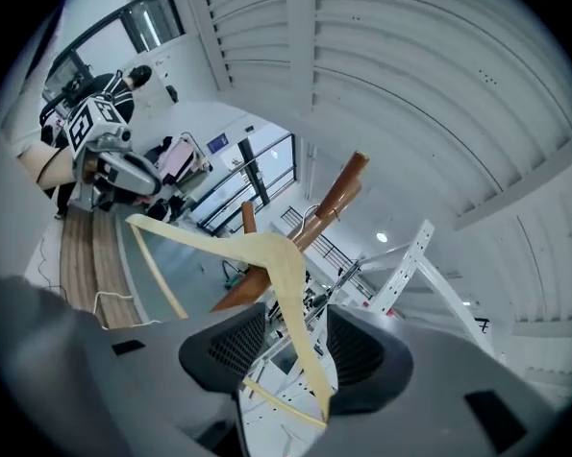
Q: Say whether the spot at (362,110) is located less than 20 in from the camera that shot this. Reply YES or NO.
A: NO
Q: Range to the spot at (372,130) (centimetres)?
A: It's 104 cm away.
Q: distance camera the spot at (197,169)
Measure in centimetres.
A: That's 248 cm.
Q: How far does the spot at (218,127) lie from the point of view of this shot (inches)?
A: About 100 in from the camera.
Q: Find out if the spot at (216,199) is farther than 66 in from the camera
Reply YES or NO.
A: YES
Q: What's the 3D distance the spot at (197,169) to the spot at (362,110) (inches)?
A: Around 111 in, point to point.
